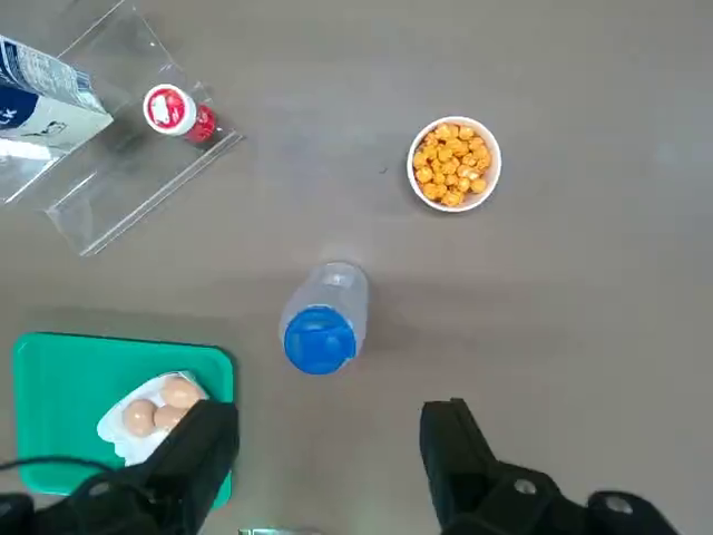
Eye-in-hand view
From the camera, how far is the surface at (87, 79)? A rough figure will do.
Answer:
Approximately 0.51 meters.
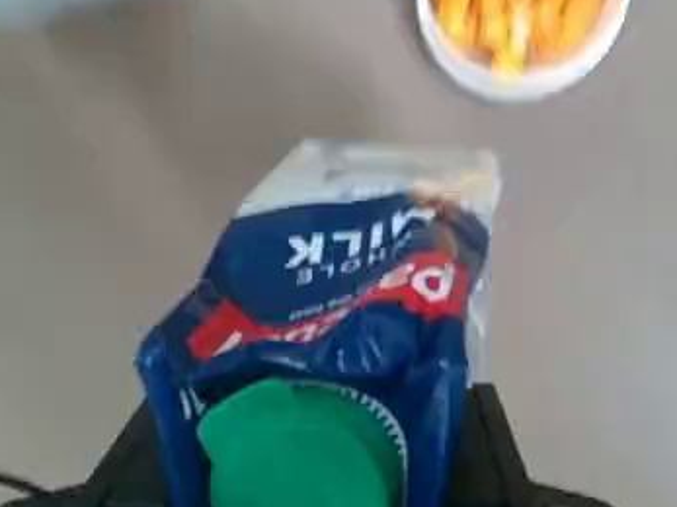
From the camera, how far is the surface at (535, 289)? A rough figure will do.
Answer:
Approximately 0.53 meters.
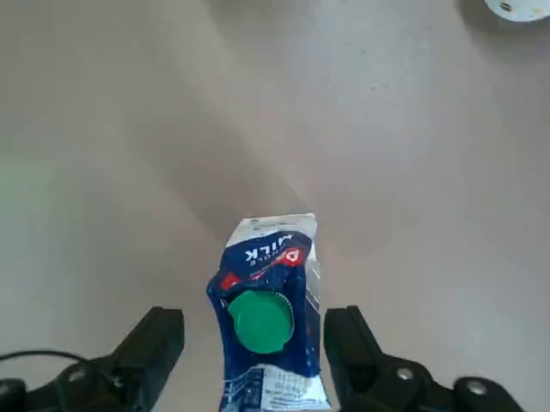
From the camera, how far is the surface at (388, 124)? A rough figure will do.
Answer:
Approximately 0.33 meters.
